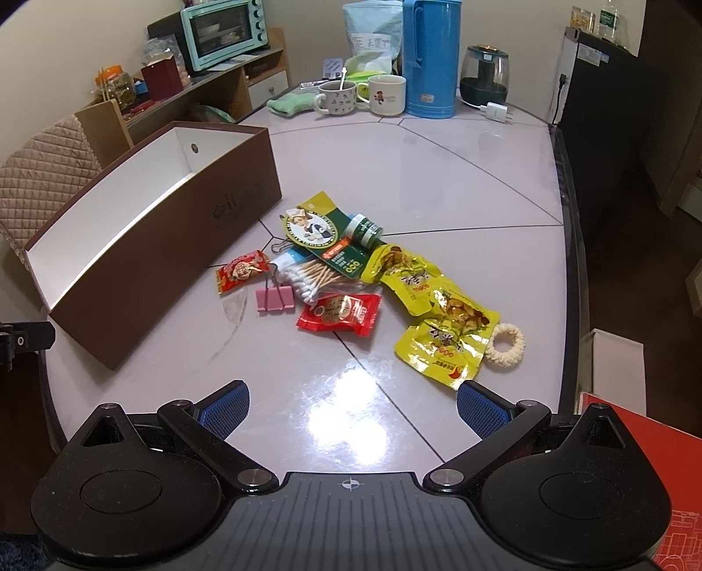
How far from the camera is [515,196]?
462 mm

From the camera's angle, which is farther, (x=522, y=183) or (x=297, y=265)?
(x=522, y=183)

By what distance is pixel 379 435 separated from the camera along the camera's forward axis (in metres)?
0.27

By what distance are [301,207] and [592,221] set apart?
3.605 feet

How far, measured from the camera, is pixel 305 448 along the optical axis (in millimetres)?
268

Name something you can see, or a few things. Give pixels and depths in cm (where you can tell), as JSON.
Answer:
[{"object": "charger", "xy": [496, 110], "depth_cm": 61.2}, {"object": "small red snack packet", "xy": [241, 270], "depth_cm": 36.9}, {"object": "green bottle", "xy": [363, 229], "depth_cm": 36.5}, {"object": "green cloth", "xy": [291, 102], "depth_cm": 66.4}, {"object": "white ring", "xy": [506, 345]}, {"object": "pink binder clip", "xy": [274, 300], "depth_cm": 34.6}]

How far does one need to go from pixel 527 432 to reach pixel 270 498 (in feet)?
0.20

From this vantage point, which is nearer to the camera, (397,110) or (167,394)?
(167,394)

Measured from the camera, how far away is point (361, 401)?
0.956 ft

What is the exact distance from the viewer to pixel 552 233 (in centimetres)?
41.1

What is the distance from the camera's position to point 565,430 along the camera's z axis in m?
0.07

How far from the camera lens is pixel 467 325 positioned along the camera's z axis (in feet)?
1.04

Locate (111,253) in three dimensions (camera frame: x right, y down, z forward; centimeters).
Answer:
(-23.7, -5.1, 25.9)

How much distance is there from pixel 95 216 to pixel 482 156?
2.269 feet

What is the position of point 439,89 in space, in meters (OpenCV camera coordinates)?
(0.193, -0.464, 0.580)

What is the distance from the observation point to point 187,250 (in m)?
0.35

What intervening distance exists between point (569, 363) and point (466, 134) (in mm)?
514
